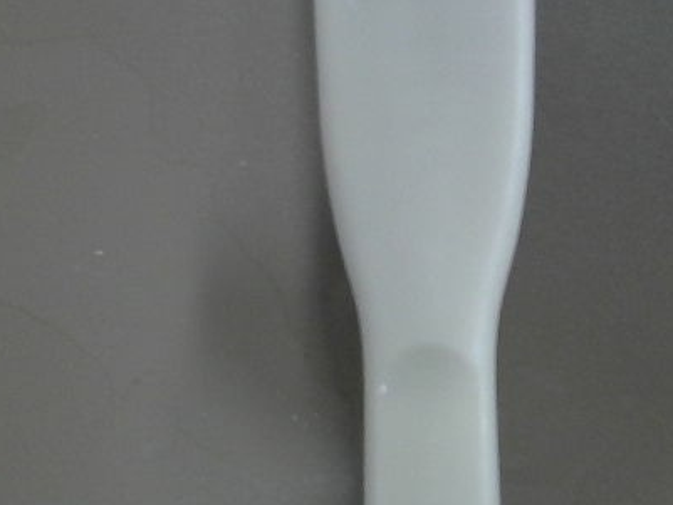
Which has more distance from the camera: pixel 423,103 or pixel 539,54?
Pixel 539,54

